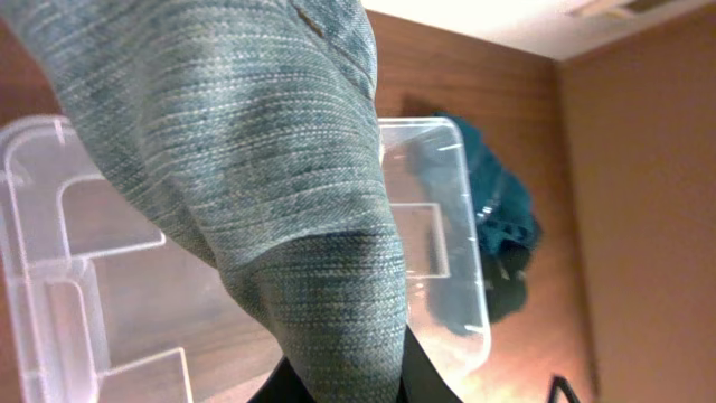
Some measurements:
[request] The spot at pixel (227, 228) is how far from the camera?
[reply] about 7.8 centimeters
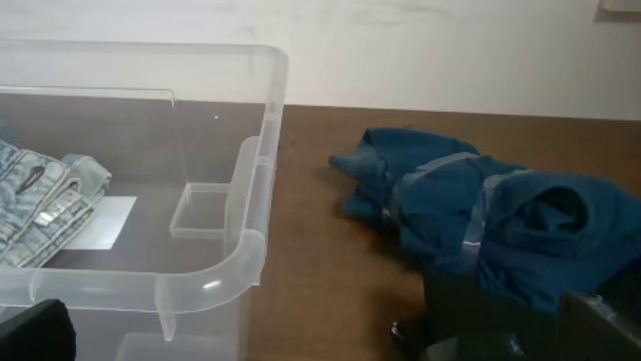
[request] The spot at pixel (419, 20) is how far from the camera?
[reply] about 57.1 centimeters
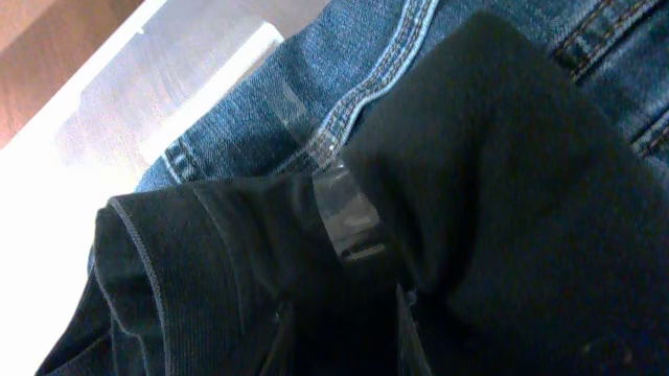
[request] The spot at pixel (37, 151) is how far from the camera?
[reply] about 38.8 centimeters
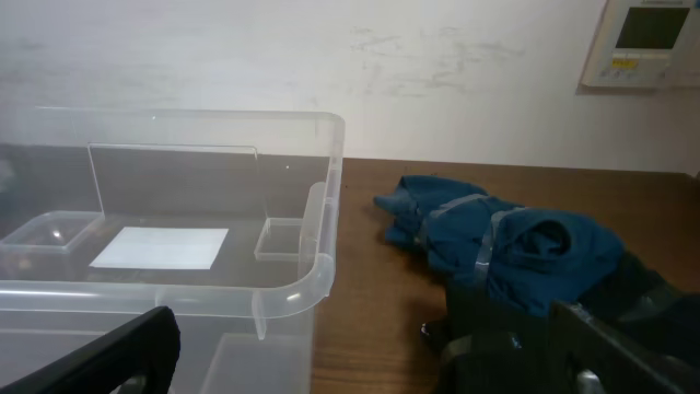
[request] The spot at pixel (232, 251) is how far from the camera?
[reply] about 38.8 centimeters
